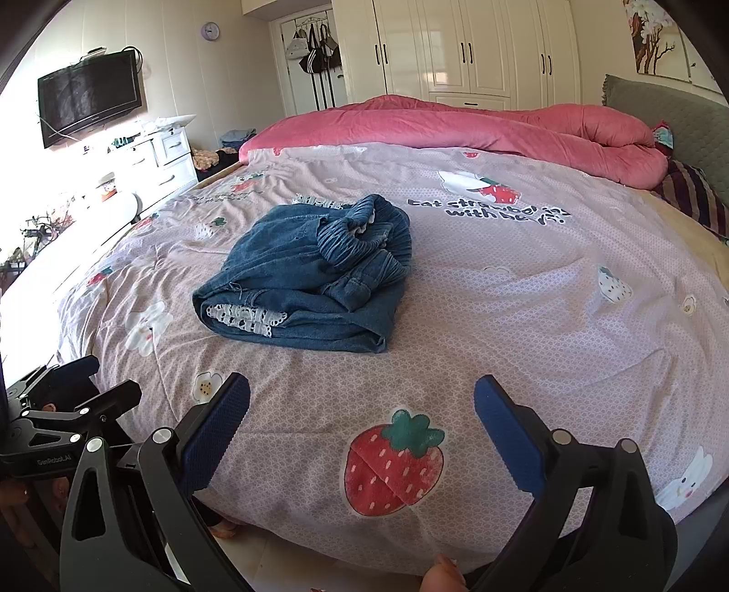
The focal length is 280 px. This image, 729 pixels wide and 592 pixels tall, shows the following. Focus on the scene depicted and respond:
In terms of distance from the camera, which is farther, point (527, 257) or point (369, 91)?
point (369, 91)

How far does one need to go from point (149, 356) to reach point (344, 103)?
3.449m

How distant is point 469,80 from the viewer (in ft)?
6.021

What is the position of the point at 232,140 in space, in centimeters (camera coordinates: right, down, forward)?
(-112.2, -138.2, 195.8)

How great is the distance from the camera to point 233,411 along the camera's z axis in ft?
0.298

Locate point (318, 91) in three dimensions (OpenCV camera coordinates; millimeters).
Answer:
(-521, -2534, 2677)

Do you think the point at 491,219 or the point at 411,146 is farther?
the point at 411,146

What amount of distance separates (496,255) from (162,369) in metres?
0.365

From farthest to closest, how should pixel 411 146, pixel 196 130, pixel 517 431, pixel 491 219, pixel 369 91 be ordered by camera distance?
pixel 369 91
pixel 196 130
pixel 411 146
pixel 491 219
pixel 517 431

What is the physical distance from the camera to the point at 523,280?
23.1cm

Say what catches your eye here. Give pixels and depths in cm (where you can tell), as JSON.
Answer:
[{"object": "rolled pink duvet", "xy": [500, 127], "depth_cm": 58.5}, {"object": "wall TV", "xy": [88, 98]}, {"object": "grey headboard", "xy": [674, 119]}]

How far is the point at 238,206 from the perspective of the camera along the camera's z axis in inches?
19.50

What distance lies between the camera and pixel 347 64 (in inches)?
78.64

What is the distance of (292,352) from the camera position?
8.16 inches

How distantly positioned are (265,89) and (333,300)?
3.423 m

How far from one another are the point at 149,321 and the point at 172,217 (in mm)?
394

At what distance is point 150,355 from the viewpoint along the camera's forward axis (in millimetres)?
228

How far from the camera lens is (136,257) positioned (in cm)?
41.0
